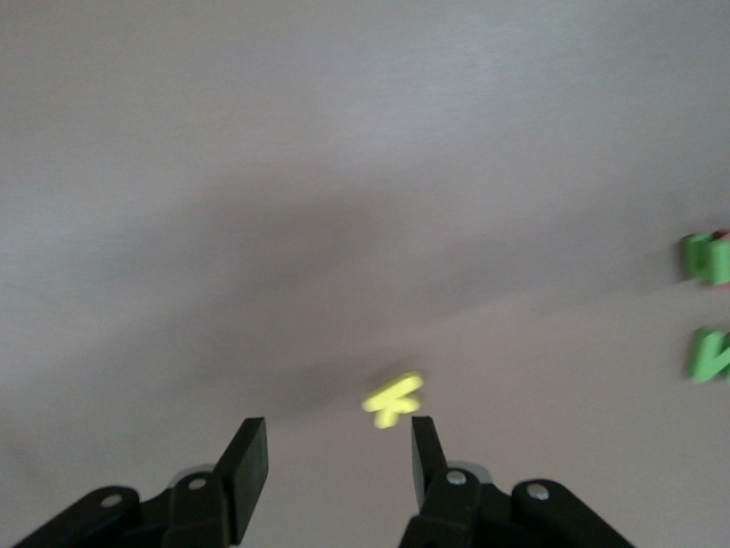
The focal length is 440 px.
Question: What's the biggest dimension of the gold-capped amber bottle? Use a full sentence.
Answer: I can't tell, because I don't see any gold-capped amber bottle.

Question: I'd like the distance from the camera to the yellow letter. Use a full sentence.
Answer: Along the camera's viewing axis, the yellow letter is 0.259m out.

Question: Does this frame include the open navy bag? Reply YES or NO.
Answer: NO

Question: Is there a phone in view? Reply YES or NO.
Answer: NO

